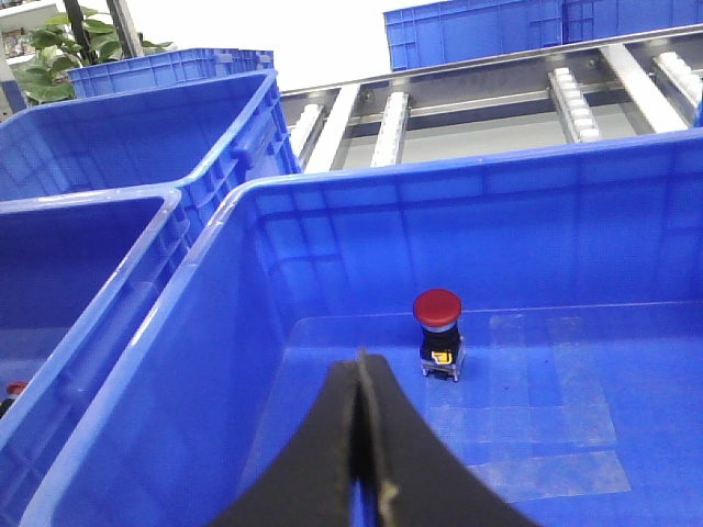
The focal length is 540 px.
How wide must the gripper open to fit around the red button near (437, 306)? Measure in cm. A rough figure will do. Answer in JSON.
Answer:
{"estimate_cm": 4}
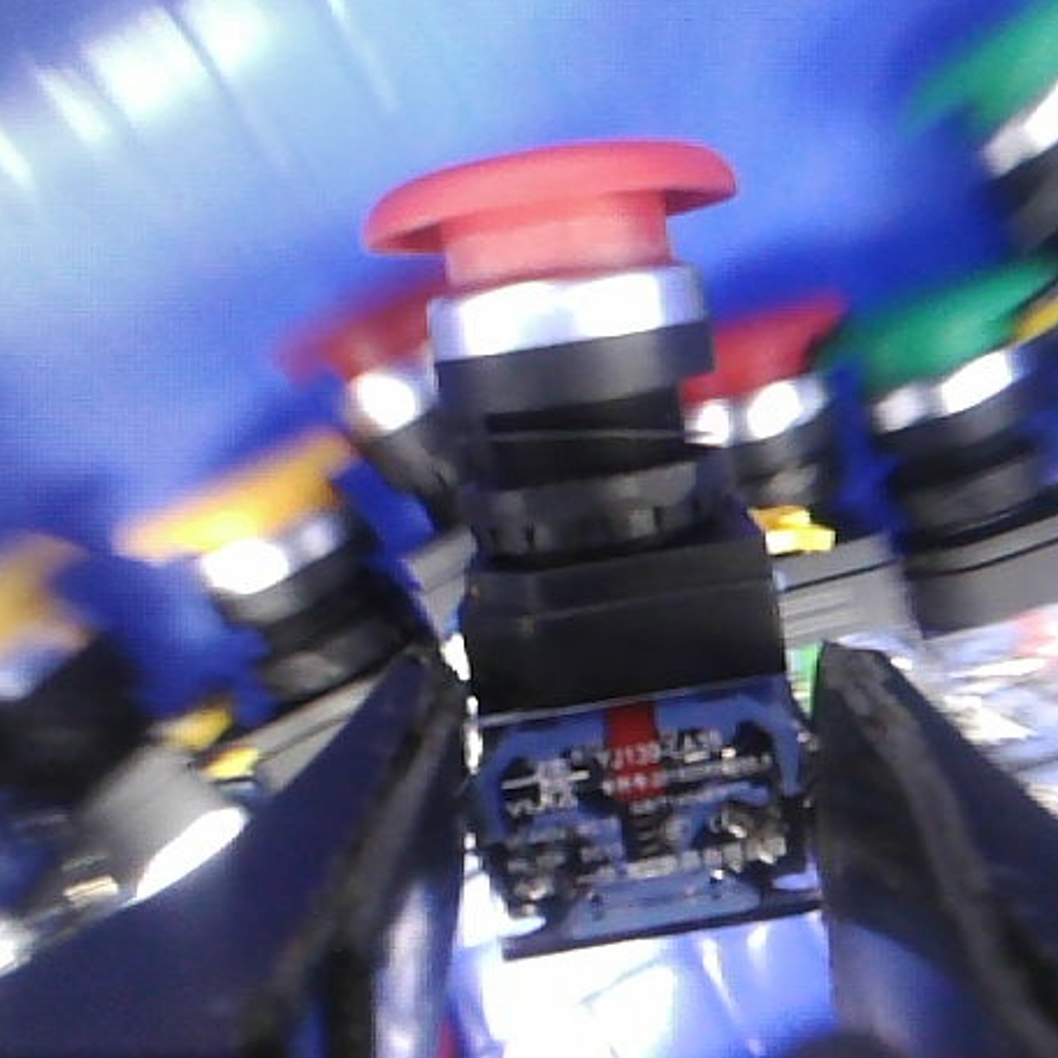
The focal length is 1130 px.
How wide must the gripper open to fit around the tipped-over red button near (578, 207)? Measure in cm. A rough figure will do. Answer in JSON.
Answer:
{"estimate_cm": 1}
